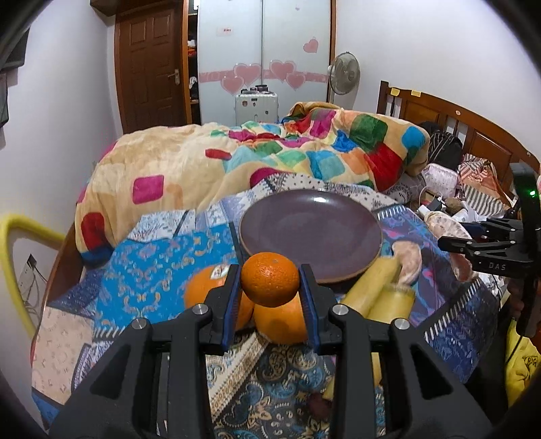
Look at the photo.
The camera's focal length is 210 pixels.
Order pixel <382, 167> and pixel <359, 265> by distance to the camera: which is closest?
Pixel <359, 265>.

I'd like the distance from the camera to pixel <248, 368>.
Roughly 14.4 centimetres.

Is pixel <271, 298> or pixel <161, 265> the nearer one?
Pixel <271, 298>.

